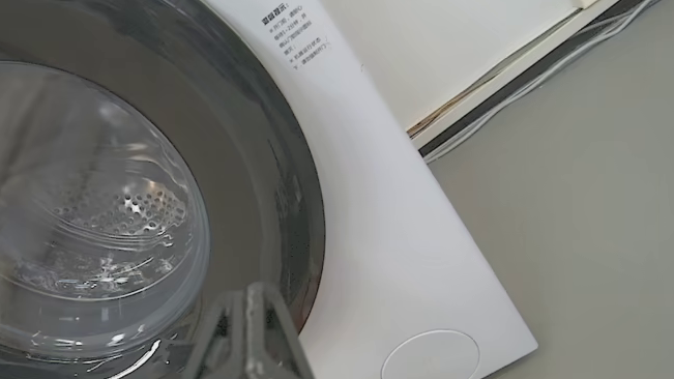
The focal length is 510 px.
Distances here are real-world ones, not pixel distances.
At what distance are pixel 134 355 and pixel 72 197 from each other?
0.510 ft

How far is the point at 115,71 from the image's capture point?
313 mm

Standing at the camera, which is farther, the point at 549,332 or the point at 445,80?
the point at 445,80

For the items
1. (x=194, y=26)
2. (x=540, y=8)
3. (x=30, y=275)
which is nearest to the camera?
(x=194, y=26)

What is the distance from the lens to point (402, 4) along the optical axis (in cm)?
86.8

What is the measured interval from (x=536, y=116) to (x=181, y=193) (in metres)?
0.662

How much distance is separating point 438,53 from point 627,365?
579 mm

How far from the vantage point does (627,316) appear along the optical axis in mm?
555

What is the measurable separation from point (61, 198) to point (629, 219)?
2.024ft

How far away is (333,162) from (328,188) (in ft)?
0.076

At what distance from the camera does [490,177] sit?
0.832 metres

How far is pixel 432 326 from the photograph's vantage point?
0.495m

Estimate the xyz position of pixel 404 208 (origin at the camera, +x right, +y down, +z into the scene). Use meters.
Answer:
(0.054, 0.017, 0.434)

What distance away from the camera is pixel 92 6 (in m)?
0.283

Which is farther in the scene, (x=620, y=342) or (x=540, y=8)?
(x=540, y=8)

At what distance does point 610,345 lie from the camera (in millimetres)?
541

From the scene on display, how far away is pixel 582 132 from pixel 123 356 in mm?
691

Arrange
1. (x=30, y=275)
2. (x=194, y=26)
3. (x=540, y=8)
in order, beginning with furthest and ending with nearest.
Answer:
(x=540, y=8), (x=30, y=275), (x=194, y=26)

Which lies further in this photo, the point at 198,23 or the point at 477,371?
the point at 477,371

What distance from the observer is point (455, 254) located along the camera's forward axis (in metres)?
0.464

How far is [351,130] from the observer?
0.397 metres

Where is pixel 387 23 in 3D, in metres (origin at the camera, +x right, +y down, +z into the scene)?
(0.080, -0.272, 0.874)

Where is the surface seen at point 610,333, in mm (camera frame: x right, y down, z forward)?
(269, 145, 549)
